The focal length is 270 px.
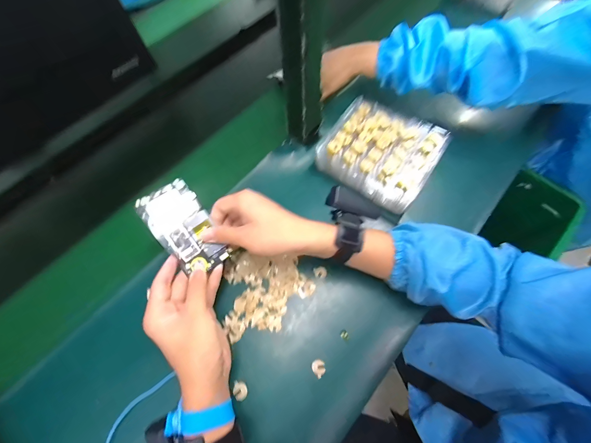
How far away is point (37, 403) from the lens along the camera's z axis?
33.7 centimetres

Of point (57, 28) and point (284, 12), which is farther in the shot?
point (57, 28)

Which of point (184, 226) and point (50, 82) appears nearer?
point (184, 226)

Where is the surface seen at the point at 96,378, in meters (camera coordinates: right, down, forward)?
(-0.283, 0.224, 0.380)

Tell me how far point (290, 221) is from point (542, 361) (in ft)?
0.971

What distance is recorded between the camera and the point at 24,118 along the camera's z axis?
0.466m

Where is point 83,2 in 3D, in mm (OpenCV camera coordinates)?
(-401, -414, 503)

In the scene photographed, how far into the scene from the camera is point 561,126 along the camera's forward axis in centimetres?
55.8

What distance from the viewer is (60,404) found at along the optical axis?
346 millimetres

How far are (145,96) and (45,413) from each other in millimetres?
604

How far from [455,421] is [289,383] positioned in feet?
0.909

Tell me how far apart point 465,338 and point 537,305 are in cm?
26.1

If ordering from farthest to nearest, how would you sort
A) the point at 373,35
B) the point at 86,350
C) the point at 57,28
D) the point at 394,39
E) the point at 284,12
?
the point at 373,35, the point at 57,28, the point at 394,39, the point at 86,350, the point at 284,12

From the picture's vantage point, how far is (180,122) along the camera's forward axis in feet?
2.141

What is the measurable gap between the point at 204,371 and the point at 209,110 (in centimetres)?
59.3

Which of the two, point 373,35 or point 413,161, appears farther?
point 373,35

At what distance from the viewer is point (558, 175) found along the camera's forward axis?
603 millimetres

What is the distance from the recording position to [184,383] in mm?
284

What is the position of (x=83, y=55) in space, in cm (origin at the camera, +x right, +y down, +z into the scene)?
(-41.8, -32.7, 52.6)

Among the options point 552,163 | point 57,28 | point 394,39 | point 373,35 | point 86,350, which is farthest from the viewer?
point 373,35

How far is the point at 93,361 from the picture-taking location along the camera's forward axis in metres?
0.386

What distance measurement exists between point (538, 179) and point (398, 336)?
0.576 meters

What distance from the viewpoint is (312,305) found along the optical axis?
387 mm
